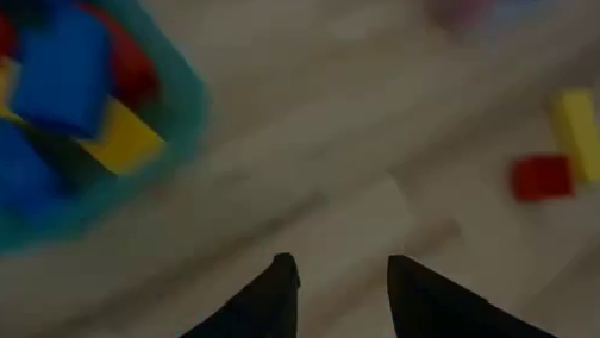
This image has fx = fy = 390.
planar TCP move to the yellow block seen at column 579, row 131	20 cm to the right, 1 cm up.
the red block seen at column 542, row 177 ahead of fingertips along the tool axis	17 cm.
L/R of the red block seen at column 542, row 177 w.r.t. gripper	Right.
